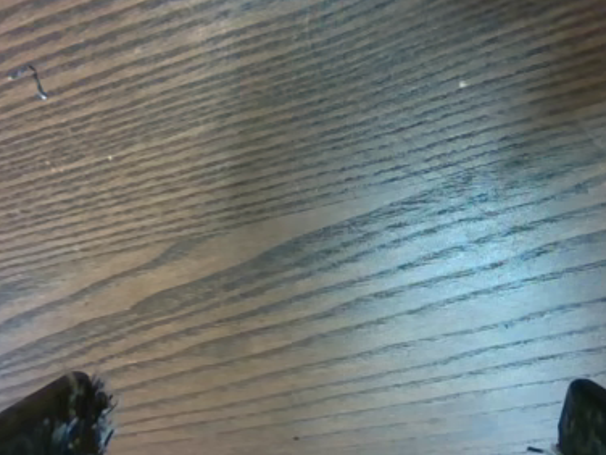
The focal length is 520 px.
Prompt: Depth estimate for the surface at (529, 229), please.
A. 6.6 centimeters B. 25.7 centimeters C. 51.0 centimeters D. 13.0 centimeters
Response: D

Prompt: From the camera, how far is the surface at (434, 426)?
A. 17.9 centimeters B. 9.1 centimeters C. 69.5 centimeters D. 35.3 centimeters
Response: A

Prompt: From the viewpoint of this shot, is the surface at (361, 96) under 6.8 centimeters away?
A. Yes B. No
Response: B

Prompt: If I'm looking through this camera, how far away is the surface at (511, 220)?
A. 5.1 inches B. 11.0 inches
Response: A

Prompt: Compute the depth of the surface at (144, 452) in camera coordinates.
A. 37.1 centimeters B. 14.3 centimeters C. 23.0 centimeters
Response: C

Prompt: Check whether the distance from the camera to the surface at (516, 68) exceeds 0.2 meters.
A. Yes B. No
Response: B

